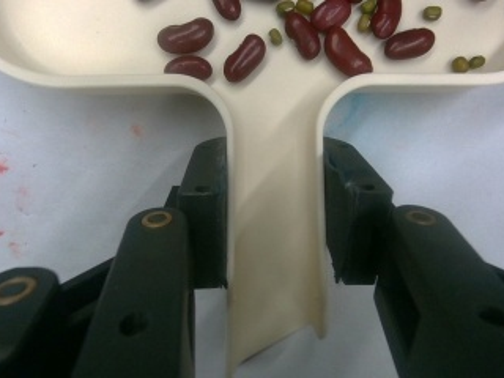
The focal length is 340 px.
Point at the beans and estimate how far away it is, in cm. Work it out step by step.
Pixel: (248, 55)
Edge pixels: (227, 79), (262, 40)
Size in pixels = √((262 − 227)² + (79 − 40)²) = 52 px
Actual size ≈ 1.4 cm
Depth = focal length × actual size / size in pixels = 340 × 1.4 / 52 = 9.2 cm
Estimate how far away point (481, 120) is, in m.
0.11
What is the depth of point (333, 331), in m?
0.11
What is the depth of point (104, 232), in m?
0.11
